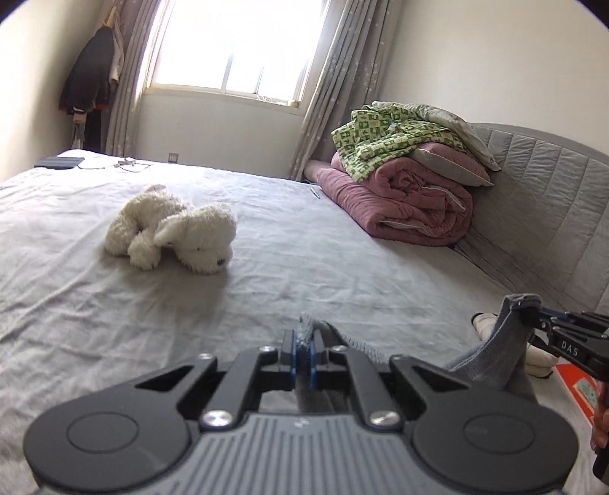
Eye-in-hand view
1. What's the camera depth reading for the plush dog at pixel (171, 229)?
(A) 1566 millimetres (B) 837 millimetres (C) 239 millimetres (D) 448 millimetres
D
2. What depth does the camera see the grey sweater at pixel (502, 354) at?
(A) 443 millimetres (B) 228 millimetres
B
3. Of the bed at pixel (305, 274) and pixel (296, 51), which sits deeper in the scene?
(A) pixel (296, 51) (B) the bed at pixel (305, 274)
A
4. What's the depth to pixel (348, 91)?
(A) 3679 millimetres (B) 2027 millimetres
B
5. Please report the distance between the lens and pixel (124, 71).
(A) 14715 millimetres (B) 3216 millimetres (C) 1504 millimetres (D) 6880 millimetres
C
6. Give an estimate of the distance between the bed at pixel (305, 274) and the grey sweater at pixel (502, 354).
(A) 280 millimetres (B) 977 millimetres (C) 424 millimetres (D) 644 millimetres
C
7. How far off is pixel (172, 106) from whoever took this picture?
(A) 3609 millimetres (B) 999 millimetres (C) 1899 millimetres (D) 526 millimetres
C
